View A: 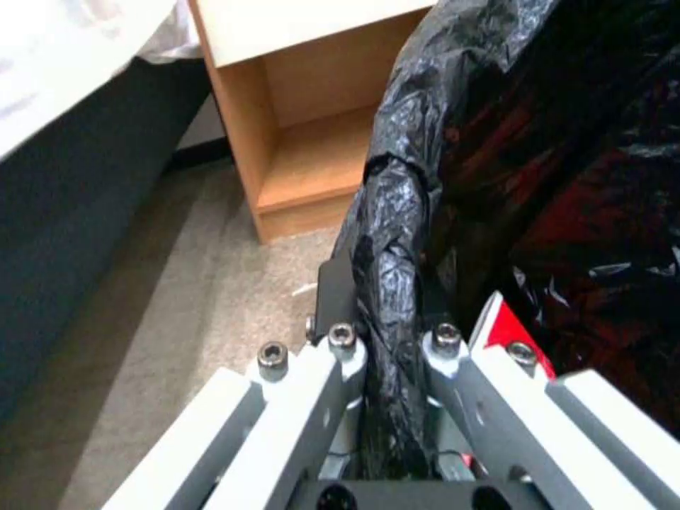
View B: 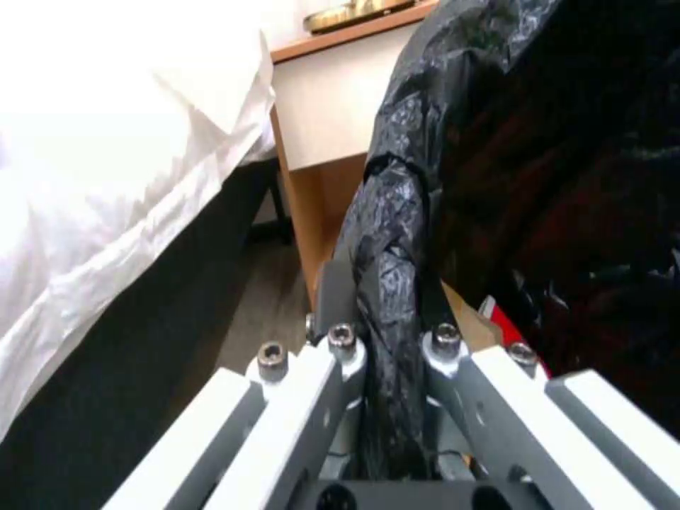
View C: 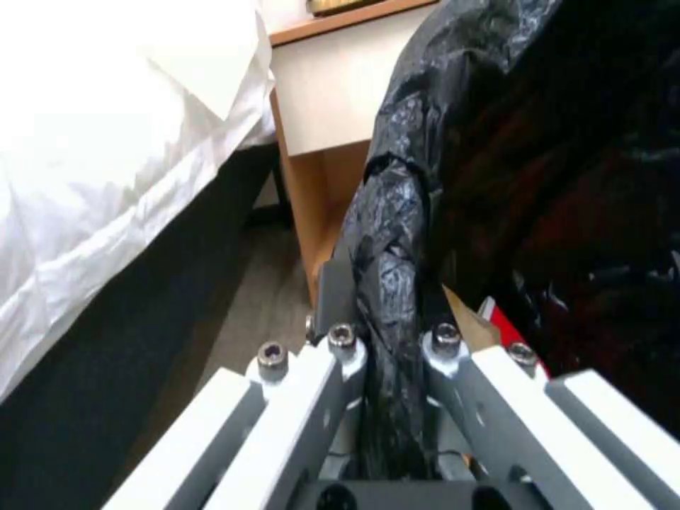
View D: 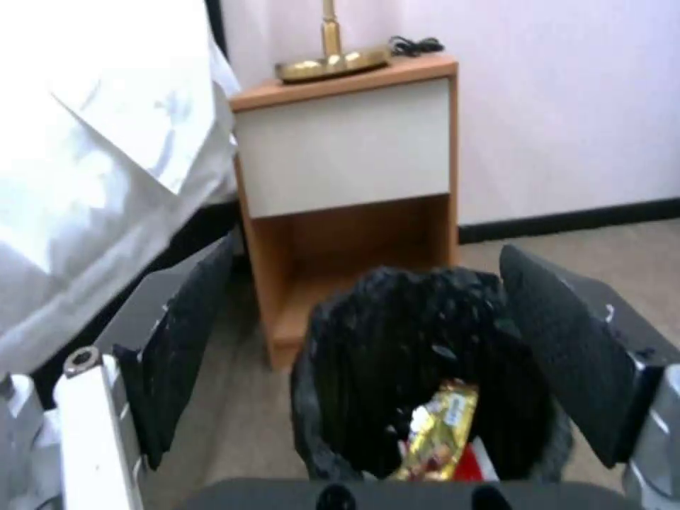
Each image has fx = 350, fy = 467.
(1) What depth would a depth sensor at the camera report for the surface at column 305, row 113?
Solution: 58.5cm
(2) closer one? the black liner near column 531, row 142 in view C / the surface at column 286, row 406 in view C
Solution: the surface at column 286, row 406 in view C
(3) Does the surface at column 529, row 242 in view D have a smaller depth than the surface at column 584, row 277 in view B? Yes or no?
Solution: no
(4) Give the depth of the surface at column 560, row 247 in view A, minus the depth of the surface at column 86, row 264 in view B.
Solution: -7.2cm
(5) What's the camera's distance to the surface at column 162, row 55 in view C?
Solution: 36.6cm
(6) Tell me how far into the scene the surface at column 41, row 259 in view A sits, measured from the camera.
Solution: 34.7cm
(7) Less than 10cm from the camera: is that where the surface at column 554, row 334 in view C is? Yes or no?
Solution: no
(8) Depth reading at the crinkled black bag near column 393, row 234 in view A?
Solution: 10.5cm
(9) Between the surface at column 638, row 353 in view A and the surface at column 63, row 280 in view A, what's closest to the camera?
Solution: the surface at column 638, row 353 in view A
